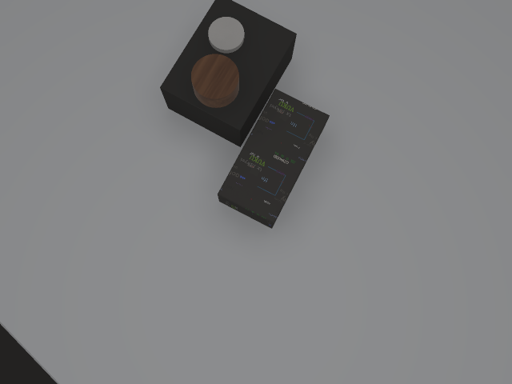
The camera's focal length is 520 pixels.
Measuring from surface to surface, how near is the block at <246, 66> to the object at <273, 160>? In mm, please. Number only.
6
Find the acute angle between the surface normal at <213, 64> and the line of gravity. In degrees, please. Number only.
0
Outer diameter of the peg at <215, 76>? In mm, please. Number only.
41
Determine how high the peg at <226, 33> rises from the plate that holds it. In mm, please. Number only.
6
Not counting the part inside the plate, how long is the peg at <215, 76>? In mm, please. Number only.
21
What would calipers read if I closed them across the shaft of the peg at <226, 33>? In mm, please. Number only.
32
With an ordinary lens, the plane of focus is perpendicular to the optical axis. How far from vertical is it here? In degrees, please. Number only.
79
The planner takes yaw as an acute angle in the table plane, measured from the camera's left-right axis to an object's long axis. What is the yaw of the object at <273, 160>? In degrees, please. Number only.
63
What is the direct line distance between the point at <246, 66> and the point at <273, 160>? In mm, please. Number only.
89
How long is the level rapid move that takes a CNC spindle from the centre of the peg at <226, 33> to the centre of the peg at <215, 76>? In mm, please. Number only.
49
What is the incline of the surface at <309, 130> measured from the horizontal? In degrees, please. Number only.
0
